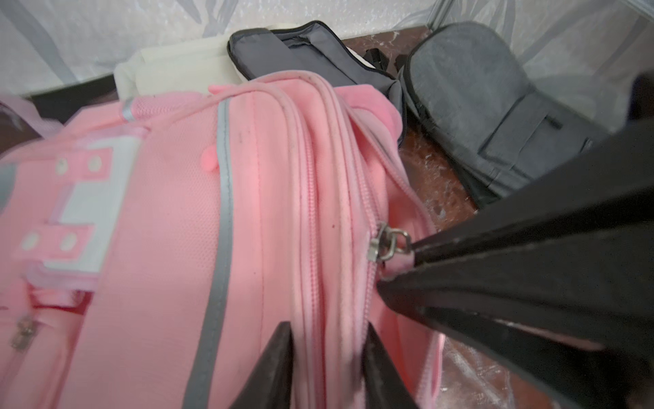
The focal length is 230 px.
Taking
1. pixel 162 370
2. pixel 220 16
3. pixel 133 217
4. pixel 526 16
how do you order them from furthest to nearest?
pixel 526 16 → pixel 220 16 → pixel 133 217 → pixel 162 370

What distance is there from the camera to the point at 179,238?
5.12 inches

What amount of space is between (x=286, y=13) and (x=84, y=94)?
1.167 feet

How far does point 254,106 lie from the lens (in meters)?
0.13

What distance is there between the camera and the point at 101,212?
161 millimetres

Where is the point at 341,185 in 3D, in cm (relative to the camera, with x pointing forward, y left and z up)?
(8.5, -0.6, 0.6)

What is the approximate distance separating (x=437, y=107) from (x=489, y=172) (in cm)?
13.7

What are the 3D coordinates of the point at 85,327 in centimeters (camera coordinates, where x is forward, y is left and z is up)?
(12.8, 13.4, -6.5)

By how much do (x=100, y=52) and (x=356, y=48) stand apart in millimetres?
449

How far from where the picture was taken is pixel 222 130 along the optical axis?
13.7 cm

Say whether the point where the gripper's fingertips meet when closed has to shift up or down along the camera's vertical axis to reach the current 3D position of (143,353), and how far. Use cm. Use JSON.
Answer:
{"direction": "down", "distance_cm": 2.0}

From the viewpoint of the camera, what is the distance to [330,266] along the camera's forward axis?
8.1 cm

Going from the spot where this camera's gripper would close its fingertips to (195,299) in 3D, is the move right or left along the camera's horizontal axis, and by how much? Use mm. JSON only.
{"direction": "left", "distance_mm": 66}

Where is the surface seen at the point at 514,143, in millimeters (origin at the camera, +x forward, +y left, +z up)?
(415, -344, 102)

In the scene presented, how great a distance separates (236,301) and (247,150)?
73 millimetres

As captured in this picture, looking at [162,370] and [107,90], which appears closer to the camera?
[162,370]

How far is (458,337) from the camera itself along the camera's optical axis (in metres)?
0.08

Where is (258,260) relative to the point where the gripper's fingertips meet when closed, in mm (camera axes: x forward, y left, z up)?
(14, 32, 25)

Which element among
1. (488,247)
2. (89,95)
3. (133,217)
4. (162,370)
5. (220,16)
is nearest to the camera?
(488,247)

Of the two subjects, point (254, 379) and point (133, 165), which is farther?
point (133, 165)

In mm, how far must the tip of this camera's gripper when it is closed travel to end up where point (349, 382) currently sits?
24

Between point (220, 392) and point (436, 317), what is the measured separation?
0.295 feet

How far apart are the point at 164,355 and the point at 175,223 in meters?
0.06

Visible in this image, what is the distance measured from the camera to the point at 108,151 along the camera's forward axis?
17.6 centimetres

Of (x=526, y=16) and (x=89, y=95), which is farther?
(x=526, y=16)

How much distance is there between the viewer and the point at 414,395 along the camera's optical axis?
9.3 centimetres

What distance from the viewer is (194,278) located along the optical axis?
4.70 inches
